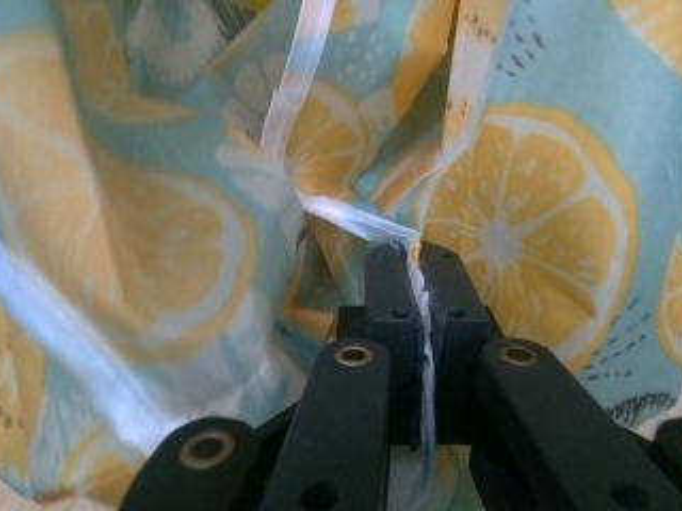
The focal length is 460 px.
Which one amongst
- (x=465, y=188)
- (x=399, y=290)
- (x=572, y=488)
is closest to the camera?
(x=572, y=488)

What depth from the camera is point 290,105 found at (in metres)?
0.130

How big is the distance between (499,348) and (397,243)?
42 millimetres

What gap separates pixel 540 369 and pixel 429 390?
0.021 meters

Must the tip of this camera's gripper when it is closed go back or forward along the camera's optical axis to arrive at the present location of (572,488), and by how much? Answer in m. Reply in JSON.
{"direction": "back", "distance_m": 0.066}

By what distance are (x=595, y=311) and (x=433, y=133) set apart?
0.064 m

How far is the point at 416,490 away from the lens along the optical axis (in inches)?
3.30

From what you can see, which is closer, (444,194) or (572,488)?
(572,488)

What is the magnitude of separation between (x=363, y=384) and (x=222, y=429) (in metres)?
0.020

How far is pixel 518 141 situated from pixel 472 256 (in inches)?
1.41

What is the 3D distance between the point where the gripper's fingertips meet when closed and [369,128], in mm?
49

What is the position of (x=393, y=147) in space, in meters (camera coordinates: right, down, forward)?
(0.015, -0.031, 0.134)

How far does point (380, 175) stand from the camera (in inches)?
4.87

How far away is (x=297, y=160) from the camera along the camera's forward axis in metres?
0.120

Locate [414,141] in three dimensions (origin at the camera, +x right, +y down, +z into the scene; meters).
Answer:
(0.021, -0.033, 0.132)

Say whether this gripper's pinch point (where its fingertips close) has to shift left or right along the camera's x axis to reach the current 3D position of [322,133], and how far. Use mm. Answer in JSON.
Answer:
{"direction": "left", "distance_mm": 19}

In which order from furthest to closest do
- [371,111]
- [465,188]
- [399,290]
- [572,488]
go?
[371,111] > [465,188] > [399,290] > [572,488]

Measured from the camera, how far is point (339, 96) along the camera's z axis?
12.9 centimetres

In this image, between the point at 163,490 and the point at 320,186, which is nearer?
the point at 163,490

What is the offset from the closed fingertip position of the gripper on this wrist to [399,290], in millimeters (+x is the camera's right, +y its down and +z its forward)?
(-3, -1, -26)

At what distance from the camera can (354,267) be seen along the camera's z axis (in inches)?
4.53

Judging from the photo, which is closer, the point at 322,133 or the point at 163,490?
the point at 163,490

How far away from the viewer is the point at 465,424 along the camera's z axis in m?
0.081

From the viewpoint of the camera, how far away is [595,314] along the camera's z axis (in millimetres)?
96

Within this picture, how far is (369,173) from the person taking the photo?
0.418 ft

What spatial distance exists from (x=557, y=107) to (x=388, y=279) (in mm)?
69

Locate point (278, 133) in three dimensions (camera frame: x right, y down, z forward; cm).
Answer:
(-1.6, -3.1, 11.7)
